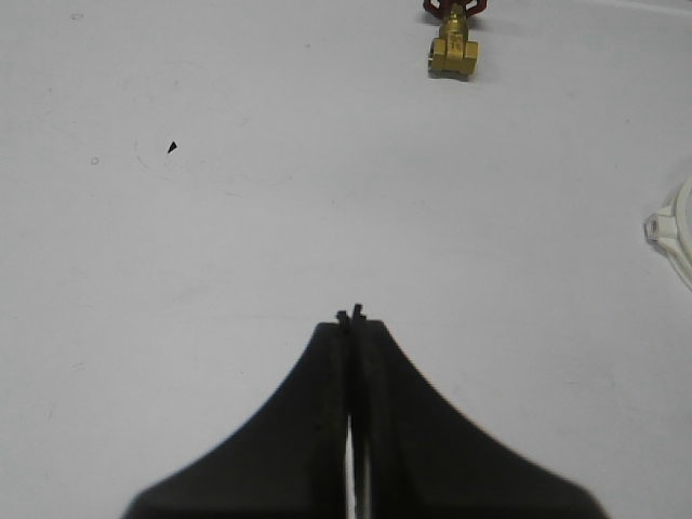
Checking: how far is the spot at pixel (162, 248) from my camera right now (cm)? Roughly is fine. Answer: approx. 34 cm
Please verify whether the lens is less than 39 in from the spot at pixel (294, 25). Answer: yep
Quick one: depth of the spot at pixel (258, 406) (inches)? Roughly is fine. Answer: approx. 12 in
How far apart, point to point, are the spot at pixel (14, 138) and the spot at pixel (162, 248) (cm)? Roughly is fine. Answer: approx. 14 cm
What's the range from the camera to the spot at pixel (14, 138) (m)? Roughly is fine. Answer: approx. 0.37 m
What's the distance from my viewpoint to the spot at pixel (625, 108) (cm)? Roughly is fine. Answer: approx. 42 cm
